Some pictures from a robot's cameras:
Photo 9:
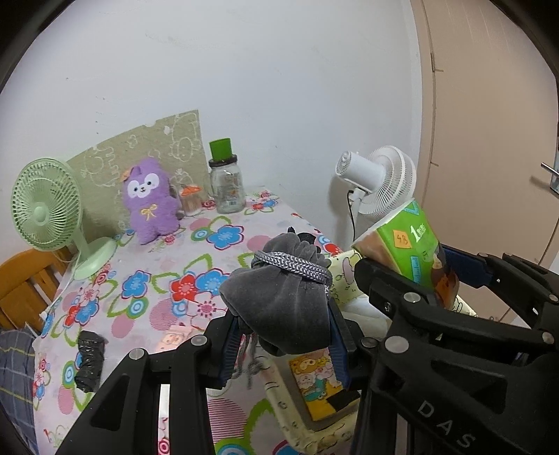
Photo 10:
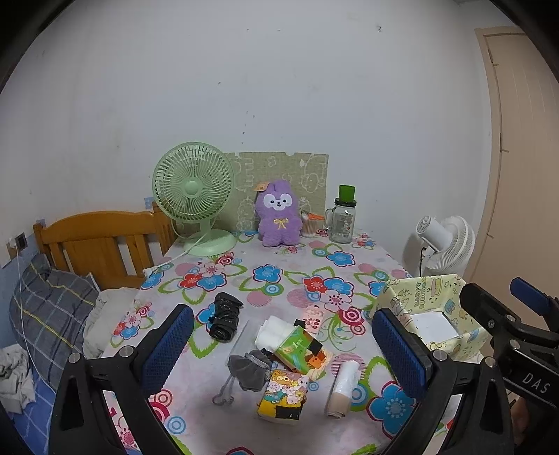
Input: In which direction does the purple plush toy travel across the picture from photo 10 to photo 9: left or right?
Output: left
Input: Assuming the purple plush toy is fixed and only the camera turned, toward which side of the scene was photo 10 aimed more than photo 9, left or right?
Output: left
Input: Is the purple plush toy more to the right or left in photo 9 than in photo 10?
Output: left
